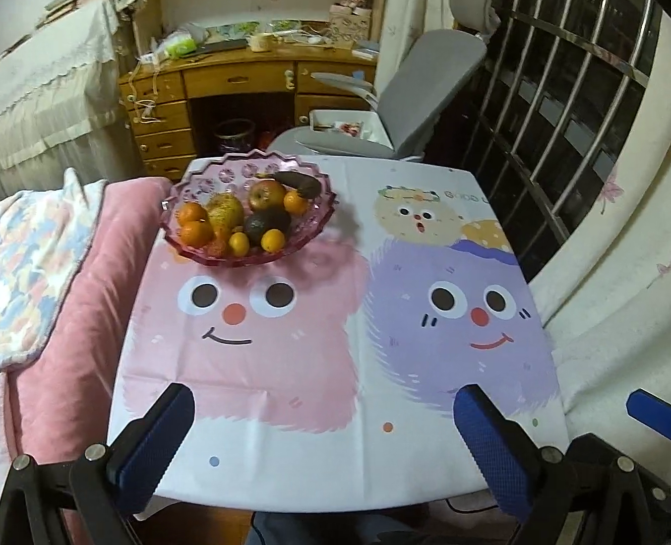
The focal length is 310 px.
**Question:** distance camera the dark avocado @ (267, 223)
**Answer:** Somewhere near 453 millimeters.

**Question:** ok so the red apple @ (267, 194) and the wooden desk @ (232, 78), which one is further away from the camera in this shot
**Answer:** The wooden desk is further.

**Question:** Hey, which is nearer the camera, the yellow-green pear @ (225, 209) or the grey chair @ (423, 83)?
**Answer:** The yellow-green pear is the nearer one.

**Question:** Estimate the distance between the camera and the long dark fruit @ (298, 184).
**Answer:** Estimated at 484 millimeters.

